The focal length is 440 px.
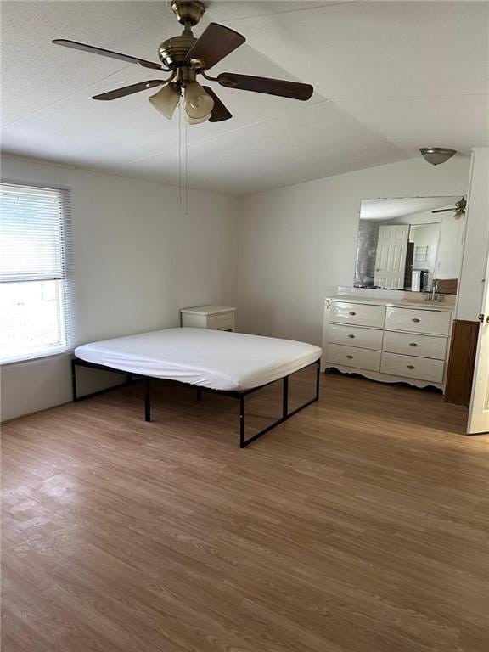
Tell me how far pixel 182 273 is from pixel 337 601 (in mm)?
4063

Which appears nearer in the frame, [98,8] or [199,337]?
[98,8]

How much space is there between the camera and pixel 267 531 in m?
2.31

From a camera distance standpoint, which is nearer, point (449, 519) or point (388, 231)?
point (449, 519)

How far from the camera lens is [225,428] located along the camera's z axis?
3627mm

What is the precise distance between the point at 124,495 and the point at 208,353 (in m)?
1.42

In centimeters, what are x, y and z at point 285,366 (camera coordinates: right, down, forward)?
(33, 33, 357)

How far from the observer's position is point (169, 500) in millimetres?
2572

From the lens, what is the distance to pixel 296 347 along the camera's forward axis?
3.97 m

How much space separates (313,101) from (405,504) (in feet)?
8.63

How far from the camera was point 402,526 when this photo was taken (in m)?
2.37

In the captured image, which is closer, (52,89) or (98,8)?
(98,8)

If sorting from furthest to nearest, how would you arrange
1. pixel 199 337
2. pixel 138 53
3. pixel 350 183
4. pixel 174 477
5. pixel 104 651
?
pixel 350 183
pixel 199 337
pixel 174 477
pixel 138 53
pixel 104 651

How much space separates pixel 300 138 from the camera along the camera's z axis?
148 inches

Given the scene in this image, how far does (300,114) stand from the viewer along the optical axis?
3.18 m

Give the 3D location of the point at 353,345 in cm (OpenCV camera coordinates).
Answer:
(125, 23, 505)

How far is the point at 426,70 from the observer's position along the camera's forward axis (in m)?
2.29

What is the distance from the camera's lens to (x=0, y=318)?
3.57 m

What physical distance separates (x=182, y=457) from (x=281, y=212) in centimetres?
379

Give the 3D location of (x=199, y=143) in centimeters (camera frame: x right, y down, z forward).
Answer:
(-38, -153, 367)

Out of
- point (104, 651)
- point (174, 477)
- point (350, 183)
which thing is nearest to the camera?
point (104, 651)

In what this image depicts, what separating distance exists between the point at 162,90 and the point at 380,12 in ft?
3.14

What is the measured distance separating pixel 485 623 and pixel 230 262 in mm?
5017
